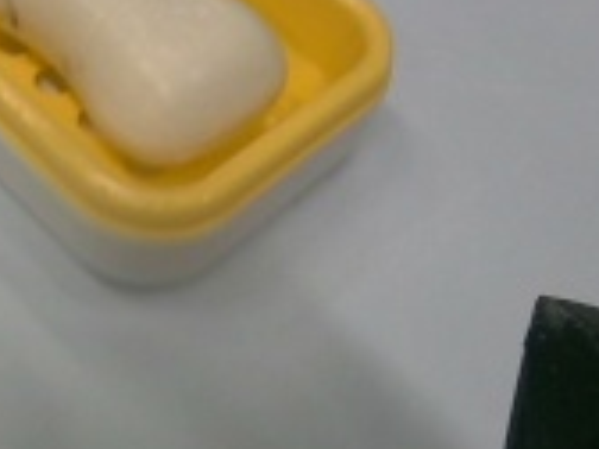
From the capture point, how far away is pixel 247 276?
0.639 ft

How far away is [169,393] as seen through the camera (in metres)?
0.171

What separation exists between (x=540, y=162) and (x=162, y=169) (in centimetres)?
11.9

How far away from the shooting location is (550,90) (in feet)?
0.866

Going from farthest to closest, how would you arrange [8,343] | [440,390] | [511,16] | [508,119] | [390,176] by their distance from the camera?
[511,16] > [508,119] > [390,176] > [440,390] > [8,343]

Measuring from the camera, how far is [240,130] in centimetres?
18.2

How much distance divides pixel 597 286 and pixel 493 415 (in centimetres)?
5.2

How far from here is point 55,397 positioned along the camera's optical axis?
163 mm

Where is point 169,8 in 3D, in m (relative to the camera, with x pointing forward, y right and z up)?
(0.178, -0.030, 0.049)

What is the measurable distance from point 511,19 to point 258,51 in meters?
0.127

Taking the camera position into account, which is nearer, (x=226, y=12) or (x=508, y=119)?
(x=226, y=12)

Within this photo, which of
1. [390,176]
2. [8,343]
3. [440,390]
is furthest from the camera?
[390,176]

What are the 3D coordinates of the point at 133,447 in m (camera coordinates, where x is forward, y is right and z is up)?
(0.162, -0.036, -0.048)

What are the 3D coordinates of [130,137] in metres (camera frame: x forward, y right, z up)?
(0.170, -0.037, 0.019)

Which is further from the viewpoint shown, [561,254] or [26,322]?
[561,254]

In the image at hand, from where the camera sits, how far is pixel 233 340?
0.602ft

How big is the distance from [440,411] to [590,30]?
15.6 cm

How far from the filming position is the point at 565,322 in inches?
3.54

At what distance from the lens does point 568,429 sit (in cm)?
8.9

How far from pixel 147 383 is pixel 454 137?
0.395ft

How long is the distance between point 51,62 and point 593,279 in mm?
152

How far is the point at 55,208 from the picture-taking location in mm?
165

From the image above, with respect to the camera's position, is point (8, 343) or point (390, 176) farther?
point (390, 176)
